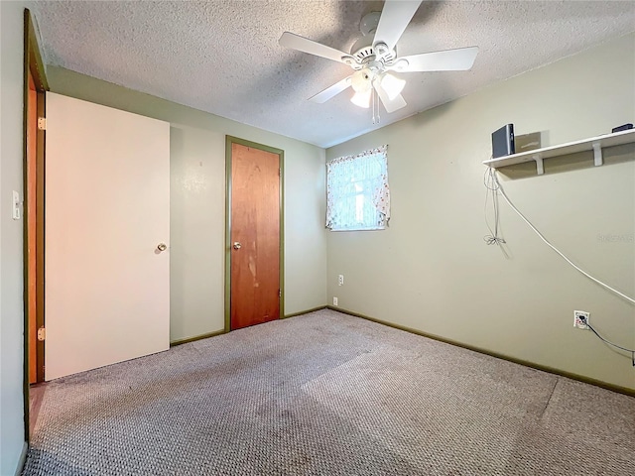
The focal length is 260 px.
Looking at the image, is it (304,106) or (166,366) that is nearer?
(166,366)

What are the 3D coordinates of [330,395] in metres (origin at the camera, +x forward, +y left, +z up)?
(1.66, -0.08, -0.99)

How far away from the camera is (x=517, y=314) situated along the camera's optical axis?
2.10m

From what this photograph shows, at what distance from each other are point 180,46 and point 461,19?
1.77m

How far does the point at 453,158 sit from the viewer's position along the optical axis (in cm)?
246

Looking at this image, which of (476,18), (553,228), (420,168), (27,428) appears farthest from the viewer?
(420,168)

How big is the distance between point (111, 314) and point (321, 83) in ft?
8.18

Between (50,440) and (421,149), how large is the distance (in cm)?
334

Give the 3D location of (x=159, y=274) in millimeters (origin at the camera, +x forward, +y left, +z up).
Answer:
(2271, 1365, -312)

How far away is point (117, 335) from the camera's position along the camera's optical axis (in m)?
2.07

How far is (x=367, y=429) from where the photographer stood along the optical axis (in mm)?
1354

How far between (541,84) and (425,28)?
43.8 inches

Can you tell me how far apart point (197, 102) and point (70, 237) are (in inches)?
61.2

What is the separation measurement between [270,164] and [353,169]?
3.42ft

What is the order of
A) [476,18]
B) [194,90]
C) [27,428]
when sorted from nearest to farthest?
1. [27,428]
2. [476,18]
3. [194,90]

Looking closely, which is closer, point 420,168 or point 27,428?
point 27,428

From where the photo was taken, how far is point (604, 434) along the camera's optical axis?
1.33 m

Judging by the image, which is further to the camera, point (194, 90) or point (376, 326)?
point (376, 326)

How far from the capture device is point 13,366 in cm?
109

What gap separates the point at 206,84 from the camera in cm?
221

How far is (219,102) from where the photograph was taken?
8.20 feet

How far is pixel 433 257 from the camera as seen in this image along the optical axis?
2.62 meters

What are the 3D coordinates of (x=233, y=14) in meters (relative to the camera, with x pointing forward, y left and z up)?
(1.50, 0.48, 1.28)
